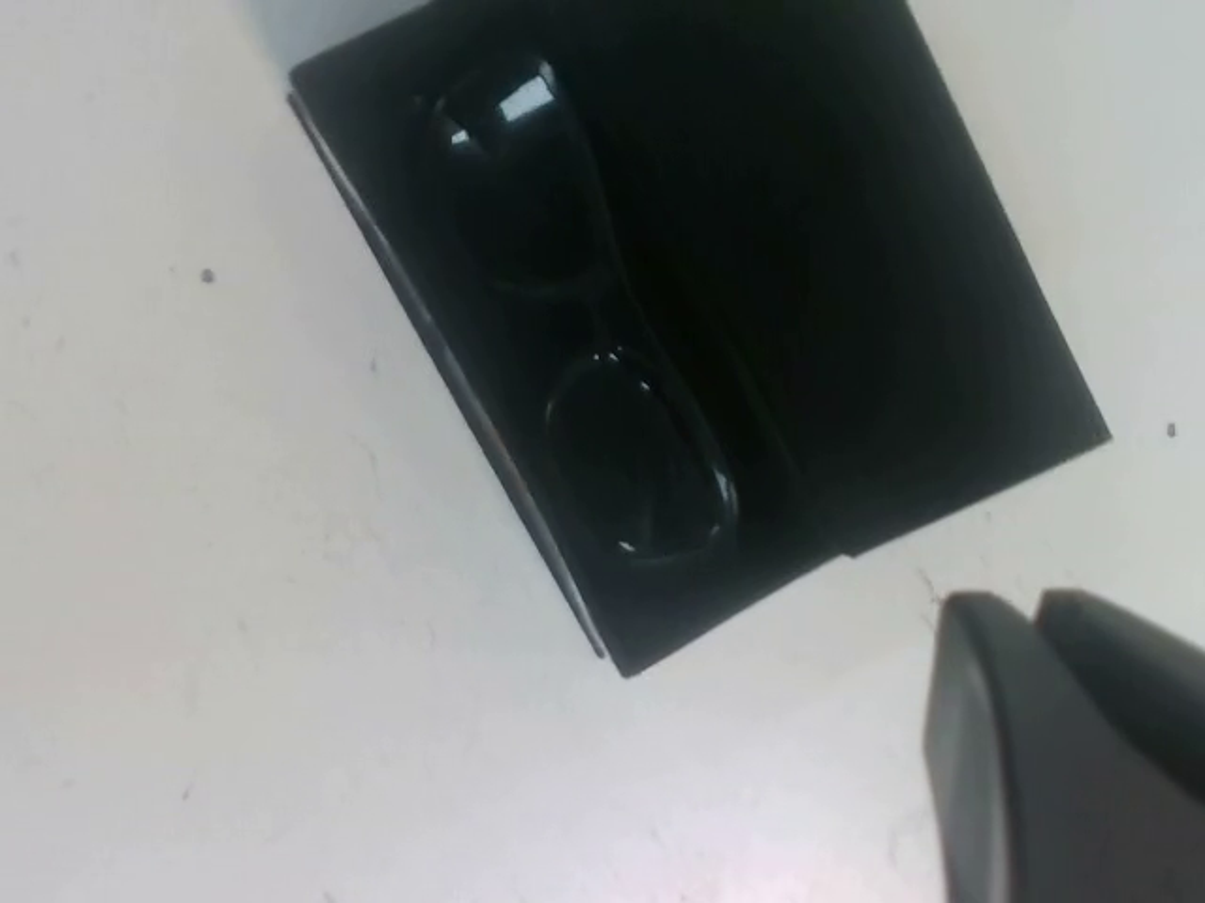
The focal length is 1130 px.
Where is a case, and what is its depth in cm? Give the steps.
Location: (848, 283)
Edges: (432, 359), (952, 102)
Size in the image = √((952 − 432)² + (359 − 102)²) = 580 px
True size ≈ 13.9 cm
Distance from the camera = focal length × true size / size in the image = 1130 × 13.9 / 580 = 27.1 cm
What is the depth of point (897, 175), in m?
0.267
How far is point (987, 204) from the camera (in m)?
0.267
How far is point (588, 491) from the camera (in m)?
0.279
